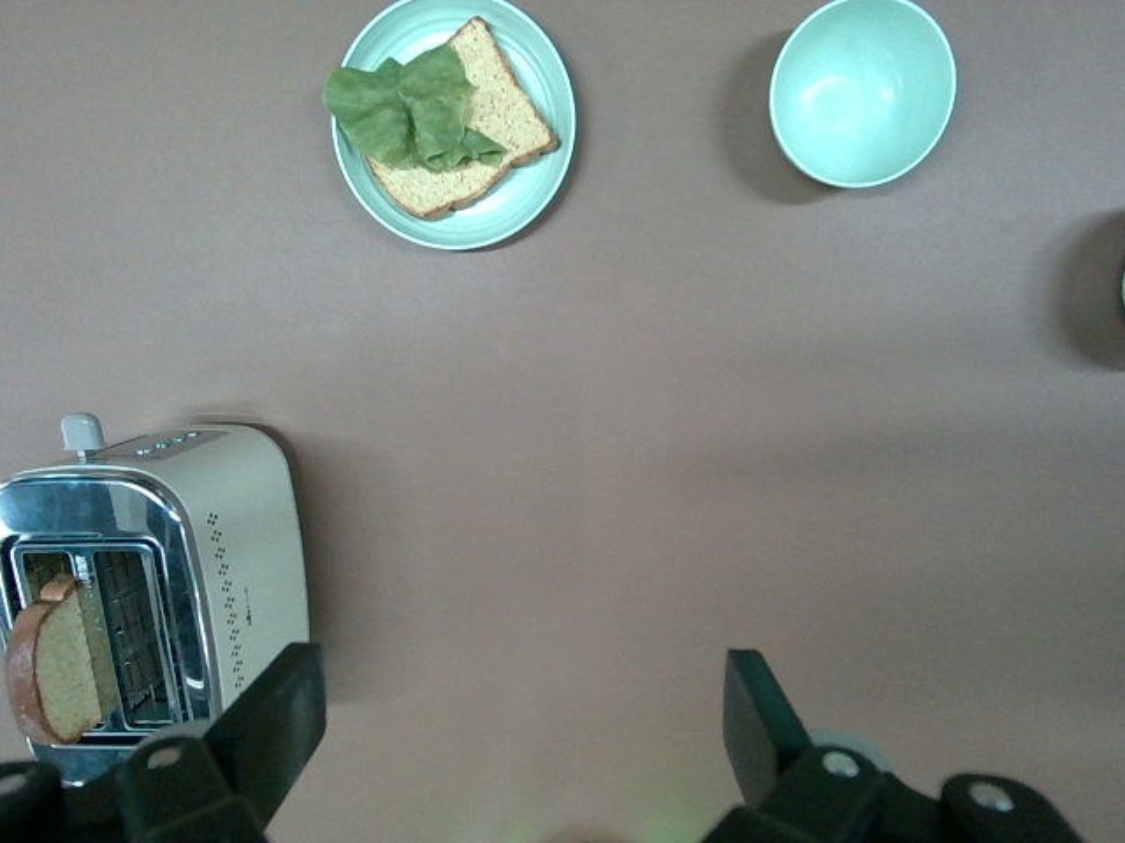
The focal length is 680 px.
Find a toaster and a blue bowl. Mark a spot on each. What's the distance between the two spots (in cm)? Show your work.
Toaster: pixel (173, 525), depth: about 46.7 cm
Blue bowl: pixel (865, 74), depth: about 53.4 cm
Gap in the image plane: about 61.5 cm
Depth gap = 53.4 - 46.7 = 6.7 cm
Straight-line distance = sqrt(gap in the image plane^2 + depth gap^2) = sqrt(61.5^2 + 6.7^2) = 61.9 cm
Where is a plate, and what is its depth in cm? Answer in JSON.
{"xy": [412, 27], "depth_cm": 54.6}
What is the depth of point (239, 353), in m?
0.62
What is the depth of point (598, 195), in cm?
57.6
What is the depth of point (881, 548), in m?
0.62
